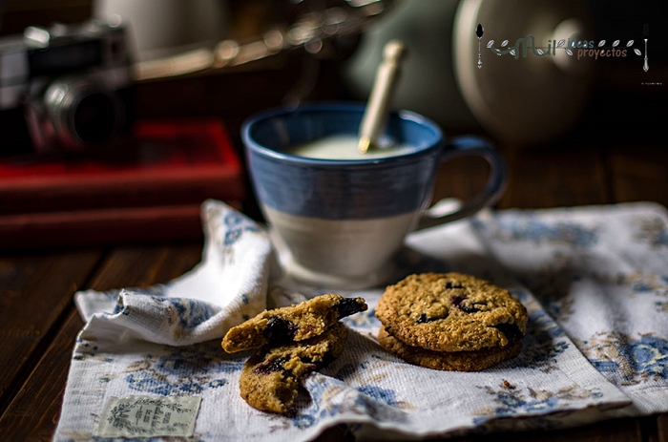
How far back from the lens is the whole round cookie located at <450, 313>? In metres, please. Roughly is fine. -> 0.50 metres
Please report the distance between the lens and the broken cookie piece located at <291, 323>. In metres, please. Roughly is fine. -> 0.49 metres
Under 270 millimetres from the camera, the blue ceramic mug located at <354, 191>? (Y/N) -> N
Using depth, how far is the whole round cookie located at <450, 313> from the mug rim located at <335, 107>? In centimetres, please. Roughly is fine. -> 17 centimetres
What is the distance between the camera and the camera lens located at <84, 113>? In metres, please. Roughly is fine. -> 0.66 metres
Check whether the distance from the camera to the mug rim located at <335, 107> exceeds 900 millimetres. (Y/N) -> N
